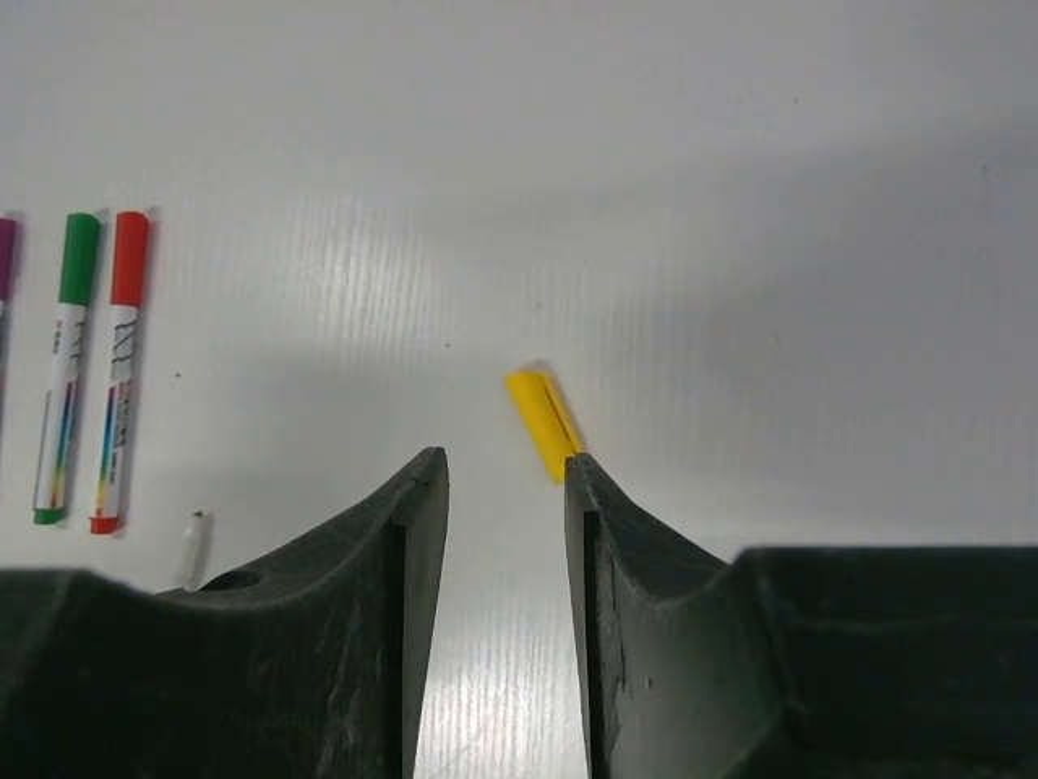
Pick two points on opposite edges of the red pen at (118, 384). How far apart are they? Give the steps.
Actual span: about 14.2 cm
Opposite edges: (106, 533), (134, 212)
Apparent span = sqrt((134 - 106)^2 + (533 - 212)^2) = 322 px
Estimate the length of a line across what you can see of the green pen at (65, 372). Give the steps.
Actual span: about 14.2 cm
Opposite edges: (46, 524), (85, 213)
Apparent span = sqrt((85 - 46)^2 + (524 - 213)^2) = 313 px
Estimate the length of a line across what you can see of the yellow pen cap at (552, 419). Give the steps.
Actual span: about 1.7 cm
Opposite edges: (528, 432), (570, 411)
Apparent span = sqrt((570 - 528)^2 + (432 - 411)^2) = 47 px
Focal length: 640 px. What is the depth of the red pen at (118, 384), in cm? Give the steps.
Depth = focal length * actual span / apparent span = 640 * 14.2 / 322 = 28.2 cm
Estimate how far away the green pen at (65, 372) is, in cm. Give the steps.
Depth = focal length * actual span / apparent span = 640 * 14.2 / 313 = 29.0 cm
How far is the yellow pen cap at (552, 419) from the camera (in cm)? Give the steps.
Depth = focal length * actual span / apparent span = 640 * 1.7 / 47 = 23.1 cm
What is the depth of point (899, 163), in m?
0.203
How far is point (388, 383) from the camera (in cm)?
24.7
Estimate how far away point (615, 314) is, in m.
0.225
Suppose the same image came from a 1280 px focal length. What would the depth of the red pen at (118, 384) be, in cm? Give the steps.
Depth = focal length * actual span / apparent span = 1280 * 14.2 / 322 = 56.4 cm
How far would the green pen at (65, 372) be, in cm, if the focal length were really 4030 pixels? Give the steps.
Depth = focal length * actual span / apparent span = 4030 * 14.2 / 313 = 182.8 cm
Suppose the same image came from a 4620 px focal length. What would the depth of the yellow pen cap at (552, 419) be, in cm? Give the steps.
Depth = focal length * actual span / apparent span = 4620 * 1.7 / 47 = 167.1 cm
